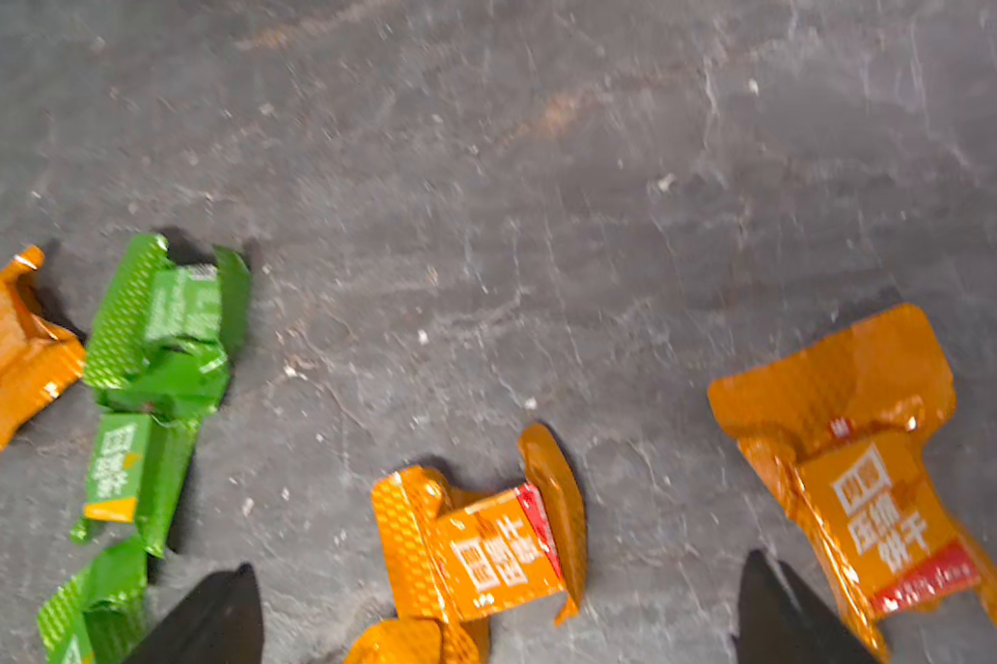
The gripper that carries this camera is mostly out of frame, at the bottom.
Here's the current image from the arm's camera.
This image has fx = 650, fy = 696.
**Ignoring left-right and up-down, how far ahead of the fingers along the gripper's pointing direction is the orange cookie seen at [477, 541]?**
About 95 mm.

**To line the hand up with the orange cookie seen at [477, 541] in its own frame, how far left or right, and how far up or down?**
5 mm to the left, then 93 mm down.

